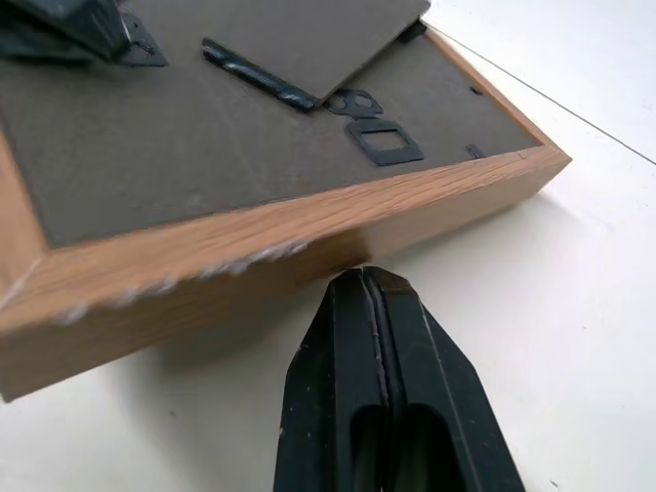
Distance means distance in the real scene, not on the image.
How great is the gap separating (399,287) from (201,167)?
4.5 centimetres

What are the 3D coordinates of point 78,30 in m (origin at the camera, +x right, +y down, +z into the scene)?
(-0.051, -0.045, 0.084)

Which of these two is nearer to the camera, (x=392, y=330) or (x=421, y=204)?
(x=392, y=330)

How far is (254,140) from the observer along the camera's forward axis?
0.093m

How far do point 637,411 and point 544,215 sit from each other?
0.086 m

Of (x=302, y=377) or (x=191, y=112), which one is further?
(x=191, y=112)

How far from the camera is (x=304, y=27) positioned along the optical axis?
0.437 feet

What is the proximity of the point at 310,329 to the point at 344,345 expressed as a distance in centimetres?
1.0

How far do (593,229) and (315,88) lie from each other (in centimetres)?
14.4

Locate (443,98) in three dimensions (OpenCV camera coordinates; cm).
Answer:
(4.8, -5.8, 16.1)

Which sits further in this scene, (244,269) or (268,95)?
(268,95)

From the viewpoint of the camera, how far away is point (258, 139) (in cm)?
9.4

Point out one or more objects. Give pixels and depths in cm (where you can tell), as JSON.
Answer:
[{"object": "thin fold-out stand leg", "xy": [257, 75], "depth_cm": 10.9}, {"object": "small metal hanger plate", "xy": [381, 139]}]

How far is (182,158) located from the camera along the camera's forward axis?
80 mm

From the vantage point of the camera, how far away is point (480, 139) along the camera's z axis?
5.87 inches

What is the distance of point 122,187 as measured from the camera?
2.74 inches

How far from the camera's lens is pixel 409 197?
3.60 inches

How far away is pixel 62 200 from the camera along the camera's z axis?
0.064 metres
